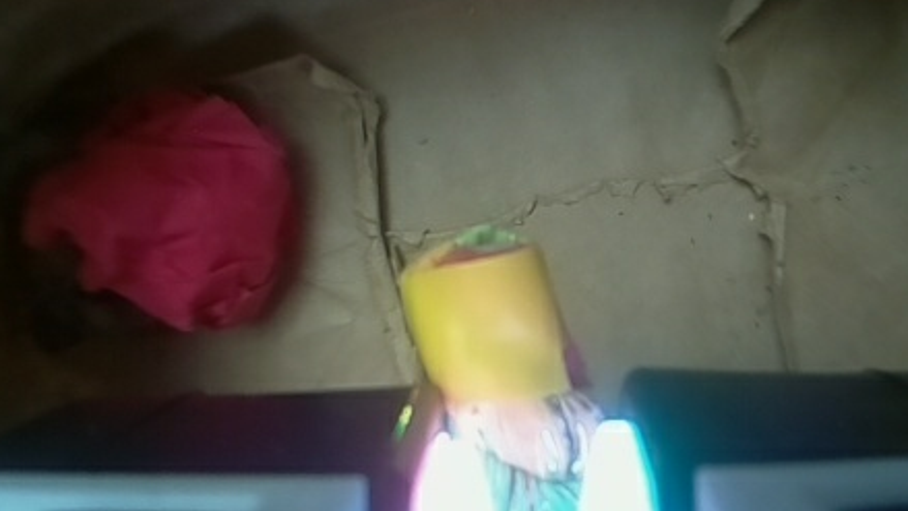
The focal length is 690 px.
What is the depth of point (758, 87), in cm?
17.9
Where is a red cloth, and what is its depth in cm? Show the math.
Location: (172, 203)
Edge pixels: (74, 159), (283, 249)
Apparent size = sqrt((283 - 74)**2 + (249 - 159)**2) = 228 px
Actual size ~ 5.6 cm
Depth = focal length * actual size / apparent size = 690 * 5.6 / 228 = 16.9 cm
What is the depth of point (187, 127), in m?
0.169
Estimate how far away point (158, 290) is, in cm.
16.2
